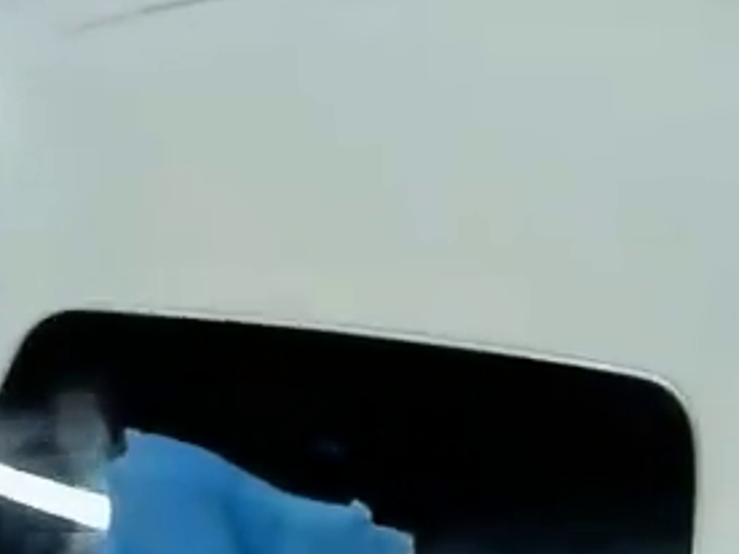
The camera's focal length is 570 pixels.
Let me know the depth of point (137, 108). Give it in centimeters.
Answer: 29.3 cm.
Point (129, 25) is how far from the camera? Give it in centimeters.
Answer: 39.6 cm.
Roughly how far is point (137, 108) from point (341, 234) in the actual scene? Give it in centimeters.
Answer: 16.7 cm.
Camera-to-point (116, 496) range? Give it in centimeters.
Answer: 11.7 cm.
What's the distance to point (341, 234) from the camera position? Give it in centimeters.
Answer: 20.3 cm.
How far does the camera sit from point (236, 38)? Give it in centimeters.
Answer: 33.3 cm.
